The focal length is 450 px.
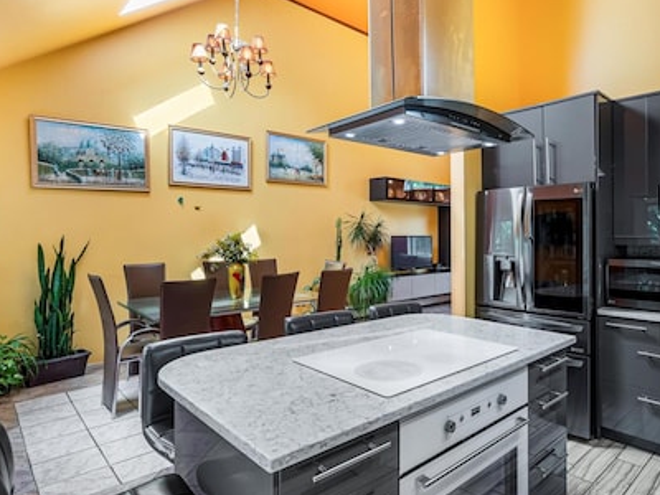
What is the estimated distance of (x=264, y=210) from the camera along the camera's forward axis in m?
6.01

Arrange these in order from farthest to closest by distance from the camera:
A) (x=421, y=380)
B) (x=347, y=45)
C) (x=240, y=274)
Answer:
(x=347, y=45)
(x=240, y=274)
(x=421, y=380)

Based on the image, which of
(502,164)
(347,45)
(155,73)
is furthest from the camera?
(347,45)

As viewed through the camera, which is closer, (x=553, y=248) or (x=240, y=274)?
(x=553, y=248)

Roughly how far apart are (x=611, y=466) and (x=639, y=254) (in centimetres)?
142

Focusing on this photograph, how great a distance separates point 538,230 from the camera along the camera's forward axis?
116 inches

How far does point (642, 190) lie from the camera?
269 cm

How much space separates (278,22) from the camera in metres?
5.98

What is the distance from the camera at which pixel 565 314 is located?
2.85 metres

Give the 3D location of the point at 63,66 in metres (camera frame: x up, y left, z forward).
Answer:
(1.77, 2.51, 4.71)

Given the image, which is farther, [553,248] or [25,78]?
[25,78]

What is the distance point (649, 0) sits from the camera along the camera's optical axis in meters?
2.83

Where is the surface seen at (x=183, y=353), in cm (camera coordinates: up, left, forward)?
(-43, 58, 203)

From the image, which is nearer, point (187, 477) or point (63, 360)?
point (187, 477)

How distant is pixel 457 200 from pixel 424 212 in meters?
4.50

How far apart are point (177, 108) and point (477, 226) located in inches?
146

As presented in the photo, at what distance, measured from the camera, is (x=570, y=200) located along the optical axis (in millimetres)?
2751

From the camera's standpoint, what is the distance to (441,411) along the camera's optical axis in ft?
4.73

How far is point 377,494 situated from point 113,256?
4476 millimetres

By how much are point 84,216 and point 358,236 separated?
3.43 meters

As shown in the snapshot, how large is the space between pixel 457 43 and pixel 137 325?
156 inches

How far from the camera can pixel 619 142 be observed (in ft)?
9.13

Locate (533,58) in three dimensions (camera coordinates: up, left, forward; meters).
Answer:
(1.64, -1.77, 3.56)
